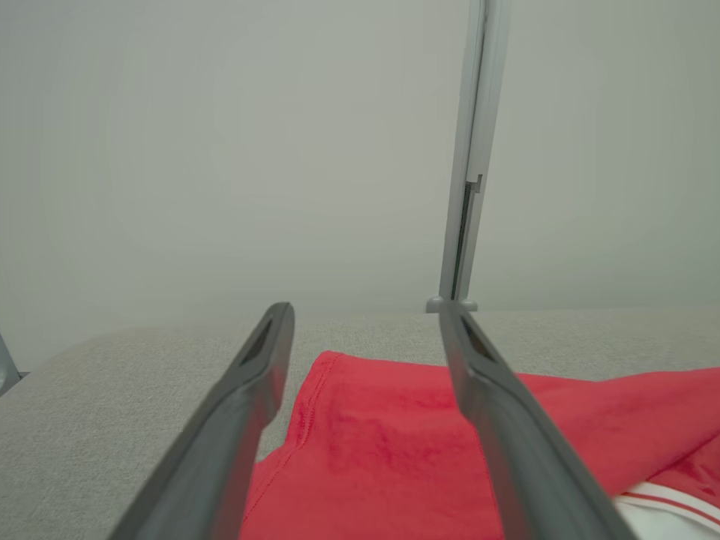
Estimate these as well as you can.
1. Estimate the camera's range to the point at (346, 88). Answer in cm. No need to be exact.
~65cm
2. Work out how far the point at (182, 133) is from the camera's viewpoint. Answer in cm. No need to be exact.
~66cm
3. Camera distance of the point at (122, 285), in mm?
~764mm
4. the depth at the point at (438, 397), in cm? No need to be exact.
~29cm
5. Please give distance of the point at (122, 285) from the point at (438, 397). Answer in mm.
~727mm
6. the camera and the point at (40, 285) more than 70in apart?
no
